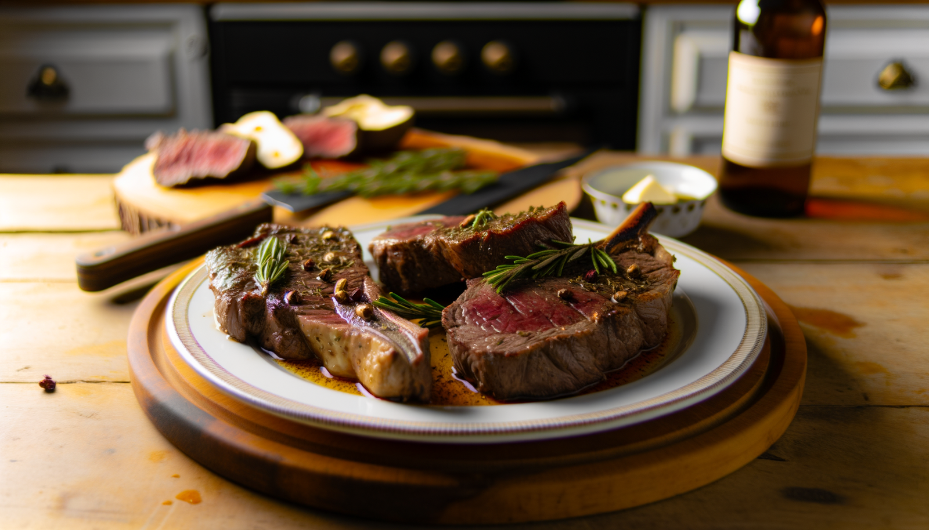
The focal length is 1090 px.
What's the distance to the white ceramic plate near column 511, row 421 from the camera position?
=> 46.5 centimetres.
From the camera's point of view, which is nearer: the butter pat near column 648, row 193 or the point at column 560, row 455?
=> The point at column 560, row 455.
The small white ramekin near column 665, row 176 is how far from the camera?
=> 77.3 centimetres.
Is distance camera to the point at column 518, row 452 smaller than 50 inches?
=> Yes.
